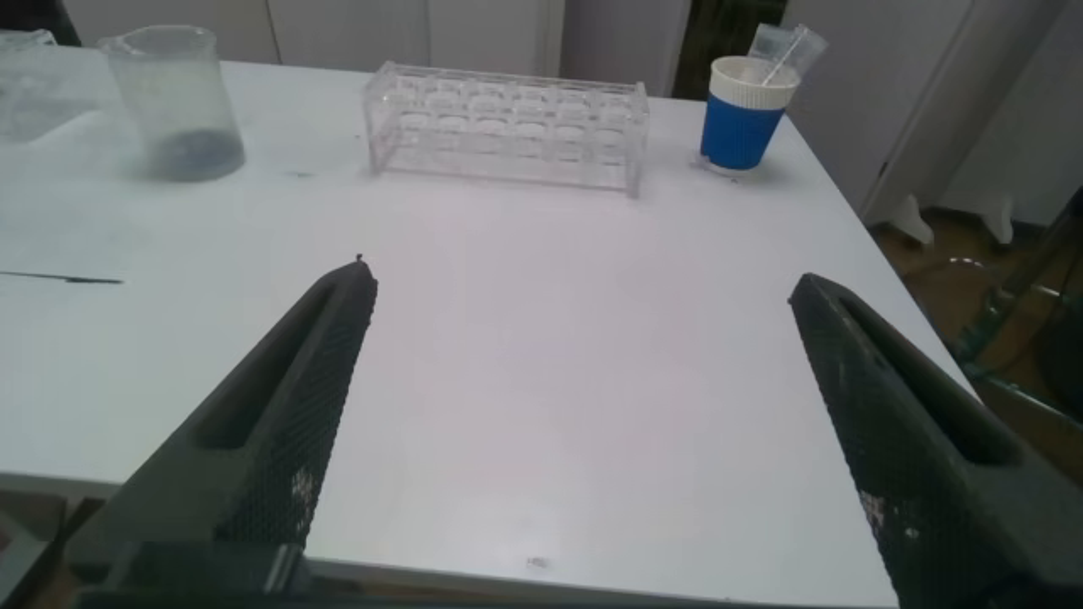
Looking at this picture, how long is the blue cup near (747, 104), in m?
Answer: 0.100 metres
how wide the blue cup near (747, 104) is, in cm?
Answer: 6.3 centimetres
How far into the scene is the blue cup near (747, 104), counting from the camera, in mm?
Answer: 472 millimetres
